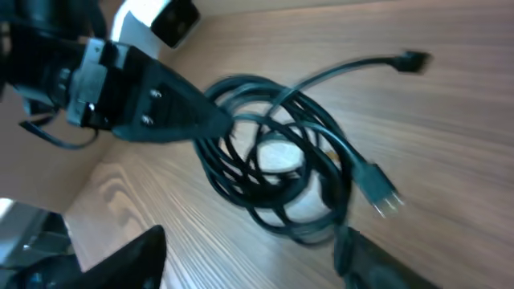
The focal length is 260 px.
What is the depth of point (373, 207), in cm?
32.7
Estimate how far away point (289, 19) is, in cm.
60.6
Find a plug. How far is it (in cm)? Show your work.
Pixel: (377, 188)
Edges: (365, 196), (389, 179)
Apparent size = sqrt((389 - 365)^2 + (196 - 179)^2) = 29 px
Physical size ≈ 1.6 cm
Distance = focal length * physical size / apparent size = 260 * 1.6 / 29 = 14.3 cm
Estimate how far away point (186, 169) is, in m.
0.56
